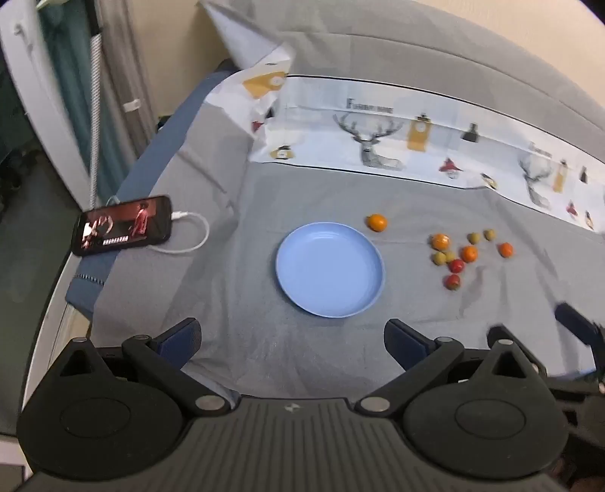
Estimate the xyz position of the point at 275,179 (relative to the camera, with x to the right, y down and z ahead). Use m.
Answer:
(-0.045, -0.164, 0.610)

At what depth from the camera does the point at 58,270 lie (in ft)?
2.652

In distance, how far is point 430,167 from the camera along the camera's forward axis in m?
0.670

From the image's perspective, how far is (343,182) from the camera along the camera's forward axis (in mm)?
621

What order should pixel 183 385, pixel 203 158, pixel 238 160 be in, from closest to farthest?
pixel 183 385 → pixel 203 158 → pixel 238 160

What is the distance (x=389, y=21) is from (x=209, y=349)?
761 mm

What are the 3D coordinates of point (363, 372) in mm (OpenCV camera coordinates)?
(107, 186, 400)

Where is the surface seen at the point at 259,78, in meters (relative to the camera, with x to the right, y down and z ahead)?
(-0.080, -0.394, 0.548)

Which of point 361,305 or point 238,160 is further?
point 238,160

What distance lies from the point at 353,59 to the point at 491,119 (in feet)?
1.365

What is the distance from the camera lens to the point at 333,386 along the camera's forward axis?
39.0 cm

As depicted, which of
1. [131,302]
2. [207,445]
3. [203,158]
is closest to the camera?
[207,445]

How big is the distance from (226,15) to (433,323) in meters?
0.804

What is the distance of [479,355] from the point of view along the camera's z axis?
0.081m

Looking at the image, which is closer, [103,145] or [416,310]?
[416,310]

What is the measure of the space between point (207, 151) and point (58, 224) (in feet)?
2.843

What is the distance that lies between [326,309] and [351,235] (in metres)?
0.152

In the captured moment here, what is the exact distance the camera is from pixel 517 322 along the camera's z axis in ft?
1.428

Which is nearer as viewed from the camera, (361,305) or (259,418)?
(259,418)

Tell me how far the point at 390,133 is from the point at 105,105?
0.826 meters

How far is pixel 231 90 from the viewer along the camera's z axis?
52.0 cm

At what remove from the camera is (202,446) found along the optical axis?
44 millimetres

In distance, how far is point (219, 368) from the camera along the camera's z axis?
1.206ft
